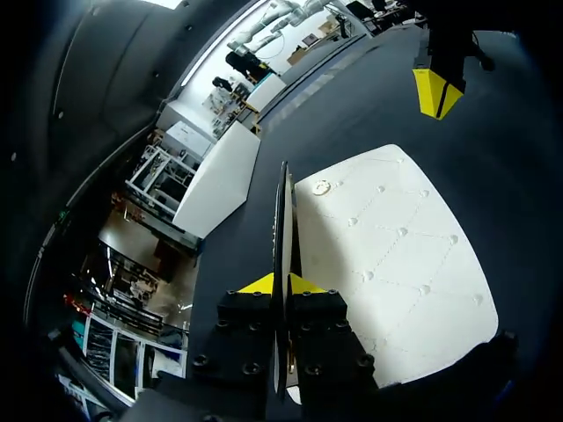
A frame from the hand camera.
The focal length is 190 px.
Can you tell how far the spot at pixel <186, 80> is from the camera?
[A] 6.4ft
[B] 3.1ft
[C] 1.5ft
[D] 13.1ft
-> D
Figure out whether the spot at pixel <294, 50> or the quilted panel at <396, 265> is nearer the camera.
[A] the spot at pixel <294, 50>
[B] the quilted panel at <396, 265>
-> B
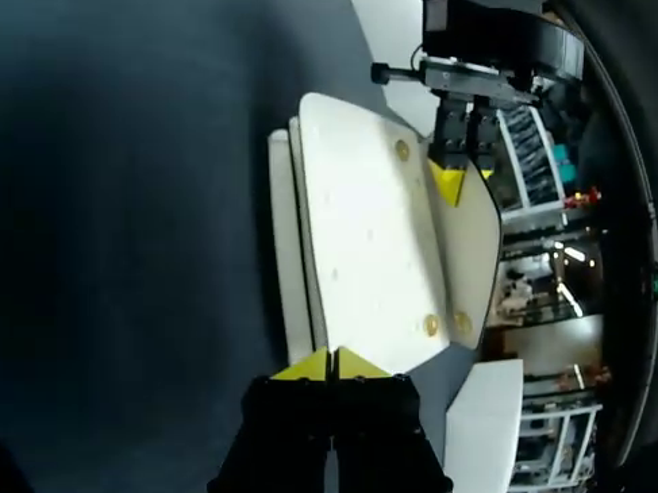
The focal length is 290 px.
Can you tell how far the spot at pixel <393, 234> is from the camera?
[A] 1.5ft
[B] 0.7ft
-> B
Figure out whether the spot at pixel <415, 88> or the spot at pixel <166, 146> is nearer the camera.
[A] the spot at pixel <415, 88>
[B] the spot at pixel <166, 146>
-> B
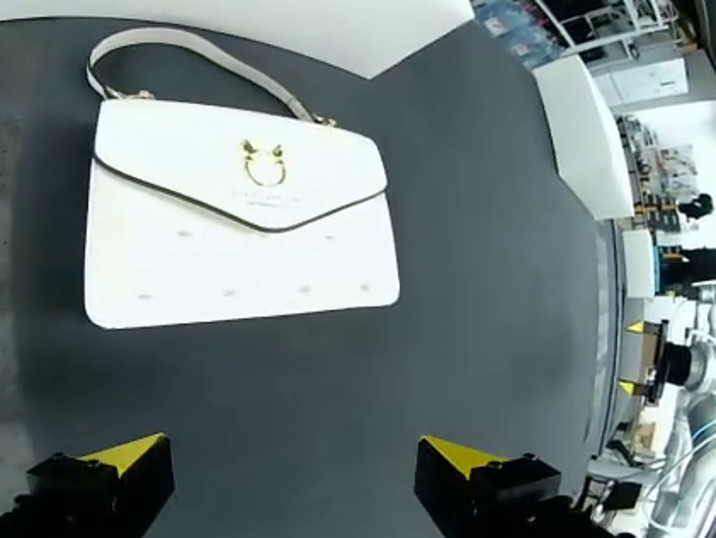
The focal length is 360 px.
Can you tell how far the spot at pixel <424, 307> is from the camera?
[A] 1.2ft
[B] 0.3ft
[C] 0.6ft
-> A
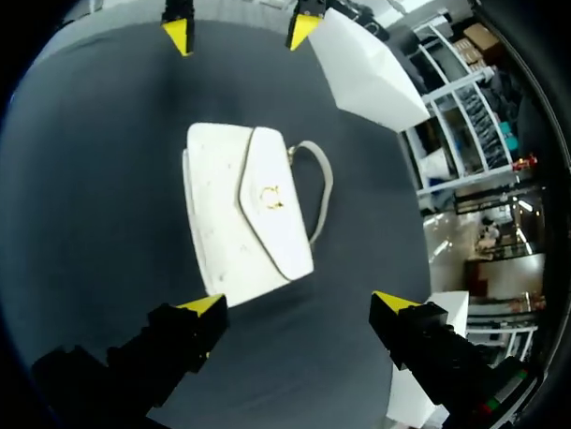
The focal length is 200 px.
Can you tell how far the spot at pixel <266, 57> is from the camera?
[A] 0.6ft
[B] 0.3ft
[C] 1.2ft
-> C
